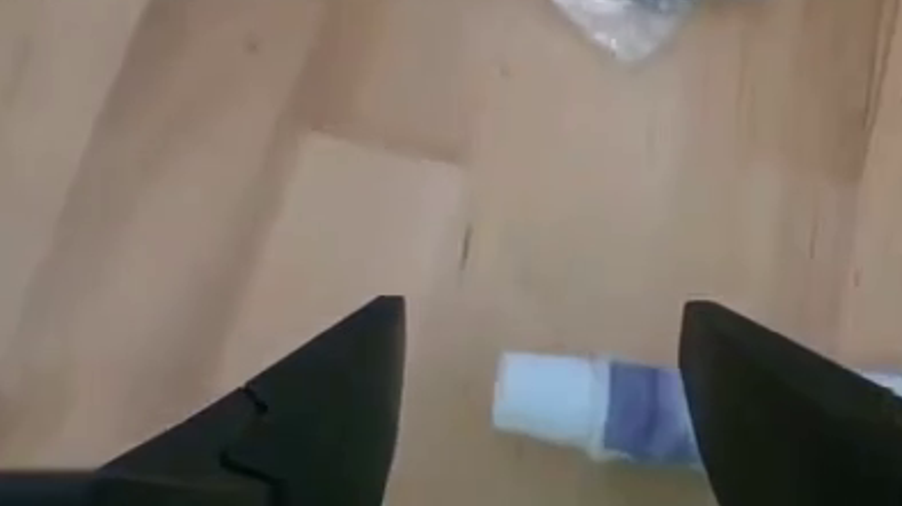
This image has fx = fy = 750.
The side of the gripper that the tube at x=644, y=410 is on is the right.
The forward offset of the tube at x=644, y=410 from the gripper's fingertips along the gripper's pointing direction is 21 millimeters.
